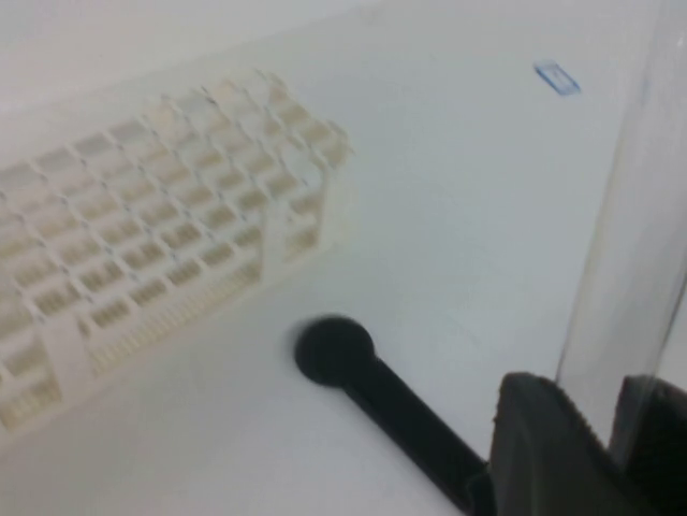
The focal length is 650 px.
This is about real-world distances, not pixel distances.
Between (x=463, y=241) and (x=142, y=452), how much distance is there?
239 mm

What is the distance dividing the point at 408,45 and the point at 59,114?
1.035 feet

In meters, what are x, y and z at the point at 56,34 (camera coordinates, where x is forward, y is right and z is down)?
(0.426, -0.187, -0.148)

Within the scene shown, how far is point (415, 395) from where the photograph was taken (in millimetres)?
360

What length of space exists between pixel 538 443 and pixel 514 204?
397mm

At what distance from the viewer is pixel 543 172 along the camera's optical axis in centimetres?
49.3

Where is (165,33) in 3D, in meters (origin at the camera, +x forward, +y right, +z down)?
(0.469, -0.128, -0.163)

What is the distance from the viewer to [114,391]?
0.36m

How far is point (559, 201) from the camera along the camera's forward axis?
18.59 inches

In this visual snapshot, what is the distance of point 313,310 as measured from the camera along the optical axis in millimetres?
398

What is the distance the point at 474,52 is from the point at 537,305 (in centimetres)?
29.3

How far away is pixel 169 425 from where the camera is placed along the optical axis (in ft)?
1.15

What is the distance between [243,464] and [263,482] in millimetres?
14

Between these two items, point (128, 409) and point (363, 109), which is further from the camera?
point (363, 109)

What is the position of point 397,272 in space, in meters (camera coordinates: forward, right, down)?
(0.421, 0.034, 0.006)

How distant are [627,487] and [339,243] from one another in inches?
14.21

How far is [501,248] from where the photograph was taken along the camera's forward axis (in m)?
0.44

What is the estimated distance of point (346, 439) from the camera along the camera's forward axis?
0.35 m

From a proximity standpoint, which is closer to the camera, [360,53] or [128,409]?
[128,409]

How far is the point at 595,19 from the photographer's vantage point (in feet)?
2.12
